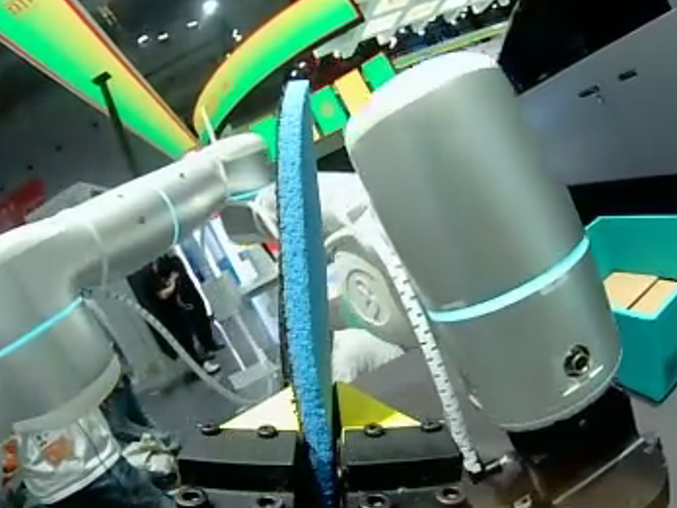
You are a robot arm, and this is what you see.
Out of the surface at (347, 90) and the surface at (14, 67), the one further from the camera is the surface at (347, 90).
Seen from the camera, the surface at (590, 150) lies at a depth of 2.40 m.
The surface at (399, 36) has a depth from the camera of 7.40 m.
How much farther the surface at (238, 69) is than the surface at (514, 421) from the camera: 6.83 m.
